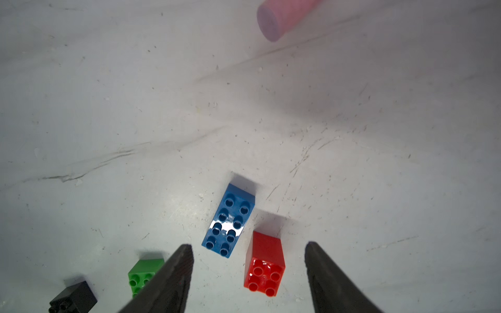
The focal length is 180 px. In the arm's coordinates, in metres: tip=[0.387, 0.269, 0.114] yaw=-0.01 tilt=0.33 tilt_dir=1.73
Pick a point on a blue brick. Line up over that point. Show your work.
Blue brick: at (237, 203)
Spot straight below the gripper: (254, 190)
Gap right in the image: about -0.016 m
Gap up in the image: about -0.007 m
Image right, in the arm's axes = (cos(yaw), sin(yaw)) = (cos(-0.01), sin(-0.01)) = (1.000, -0.010)
Image up, in the arm's axes = (-sin(yaw), cos(yaw)) = (0.010, 1.000)
Move = gap right * image right + gap up * image up = -0.016 * (1.000, -0.010) + (-0.007) * (0.010, 1.000) = (-0.016, -0.007) m
New position = tip + move = (0.387, 0.269) + (-0.016, -0.007) = (0.371, 0.262) m
Distance to move = sqrt((-0.016)^2 + (-0.007)^2) = 0.017 m
Already lined up (within 0.02 m)? 0.017 < 0.02, so yes
